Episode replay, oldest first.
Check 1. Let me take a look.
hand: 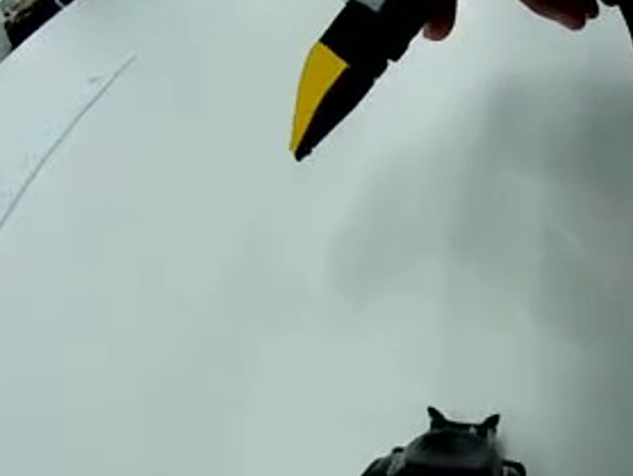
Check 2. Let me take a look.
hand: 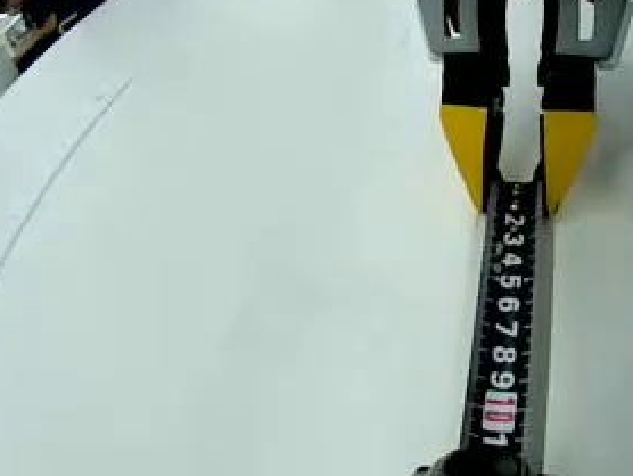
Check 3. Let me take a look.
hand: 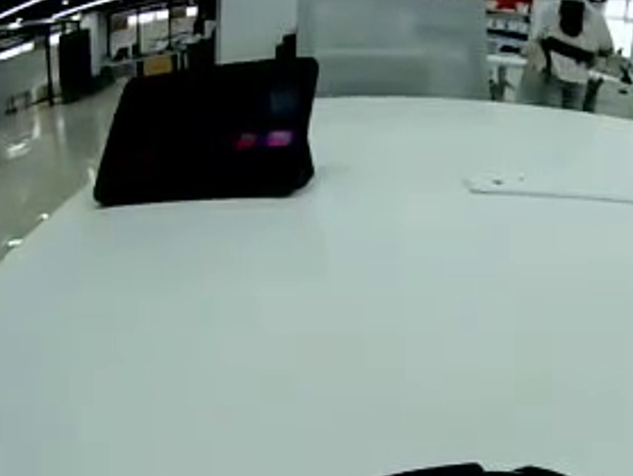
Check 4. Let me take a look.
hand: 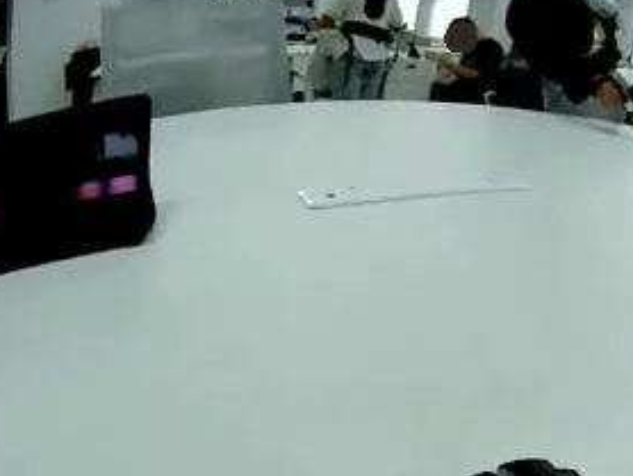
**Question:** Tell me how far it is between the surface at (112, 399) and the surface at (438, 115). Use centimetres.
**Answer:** About 98.1 cm.

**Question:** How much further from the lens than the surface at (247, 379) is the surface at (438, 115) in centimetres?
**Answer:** About 80.2 cm.

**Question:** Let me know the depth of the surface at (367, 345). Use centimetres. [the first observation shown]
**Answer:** About 19.6 cm.

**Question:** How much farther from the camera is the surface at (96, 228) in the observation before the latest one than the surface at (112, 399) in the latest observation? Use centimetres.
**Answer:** 18.1 cm.

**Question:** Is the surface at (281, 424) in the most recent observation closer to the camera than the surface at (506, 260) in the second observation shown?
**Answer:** Nope.

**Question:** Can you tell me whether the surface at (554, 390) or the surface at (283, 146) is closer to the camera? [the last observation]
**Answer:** The surface at (554, 390).

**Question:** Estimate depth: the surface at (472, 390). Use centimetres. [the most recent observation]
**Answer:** About 25.8 cm.

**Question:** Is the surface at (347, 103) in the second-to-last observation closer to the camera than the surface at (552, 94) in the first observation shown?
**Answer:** Nope.

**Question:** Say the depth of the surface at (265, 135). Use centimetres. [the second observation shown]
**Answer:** About 31.2 cm.

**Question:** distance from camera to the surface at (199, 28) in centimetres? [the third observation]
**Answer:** About 555.9 cm.

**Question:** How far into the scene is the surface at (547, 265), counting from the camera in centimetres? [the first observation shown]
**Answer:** About 19.9 cm.

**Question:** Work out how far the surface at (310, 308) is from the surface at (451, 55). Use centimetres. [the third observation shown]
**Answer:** About 101.8 cm.

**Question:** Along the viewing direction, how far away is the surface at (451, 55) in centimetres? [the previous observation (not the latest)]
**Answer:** About 111.0 cm.

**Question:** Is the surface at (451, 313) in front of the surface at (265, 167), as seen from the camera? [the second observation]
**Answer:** Yep.

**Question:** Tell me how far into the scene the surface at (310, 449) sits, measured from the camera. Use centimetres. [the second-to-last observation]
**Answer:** About 18.4 cm.

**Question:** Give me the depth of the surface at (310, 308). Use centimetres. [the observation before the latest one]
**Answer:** About 27.9 cm.

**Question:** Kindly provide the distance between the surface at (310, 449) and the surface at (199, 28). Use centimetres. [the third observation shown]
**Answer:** About 622.9 cm.

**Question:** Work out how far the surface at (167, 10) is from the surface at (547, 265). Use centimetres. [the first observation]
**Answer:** About 62.8 cm.

